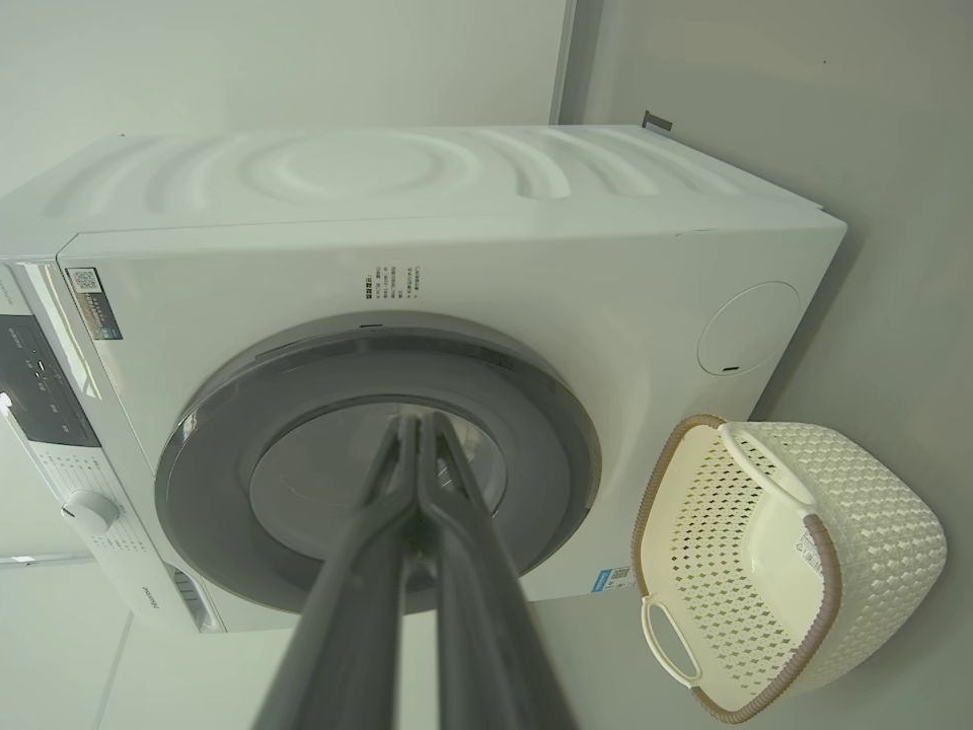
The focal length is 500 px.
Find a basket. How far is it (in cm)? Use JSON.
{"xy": [877, 528], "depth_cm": 37.7}
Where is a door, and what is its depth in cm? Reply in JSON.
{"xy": [203, 477], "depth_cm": 48.1}
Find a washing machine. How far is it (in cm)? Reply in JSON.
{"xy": [385, 183], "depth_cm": 48.7}
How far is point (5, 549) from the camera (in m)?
1.407
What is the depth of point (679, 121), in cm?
70.8
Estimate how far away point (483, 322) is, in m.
0.437
